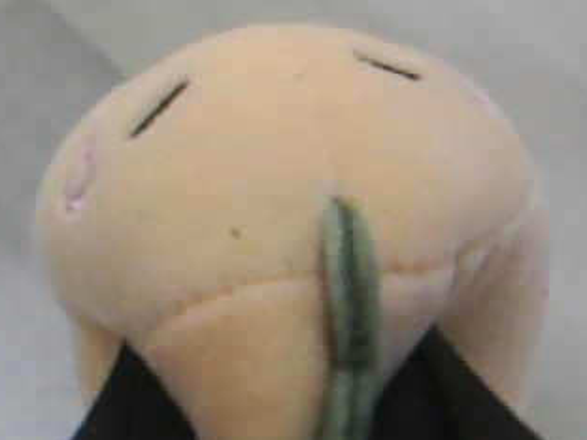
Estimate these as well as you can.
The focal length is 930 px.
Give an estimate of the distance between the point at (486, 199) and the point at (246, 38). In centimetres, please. 3.2 cm
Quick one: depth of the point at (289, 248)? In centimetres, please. 8.6 cm
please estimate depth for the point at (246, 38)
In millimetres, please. 105 mm
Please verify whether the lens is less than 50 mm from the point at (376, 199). No
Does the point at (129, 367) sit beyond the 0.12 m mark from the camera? No
